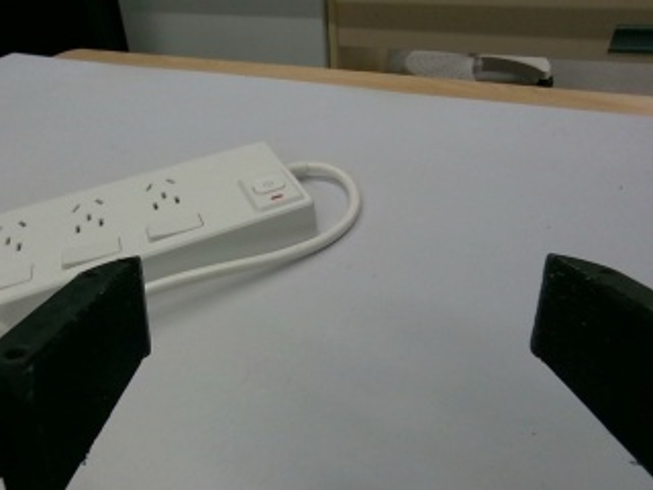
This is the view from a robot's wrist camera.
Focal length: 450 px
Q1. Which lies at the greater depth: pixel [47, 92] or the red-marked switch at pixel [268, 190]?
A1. Pixel [47, 92].

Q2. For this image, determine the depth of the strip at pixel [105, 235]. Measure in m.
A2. Approximately 0.231 m.

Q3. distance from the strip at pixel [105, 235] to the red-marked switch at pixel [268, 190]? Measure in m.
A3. Approximately 0.092 m.

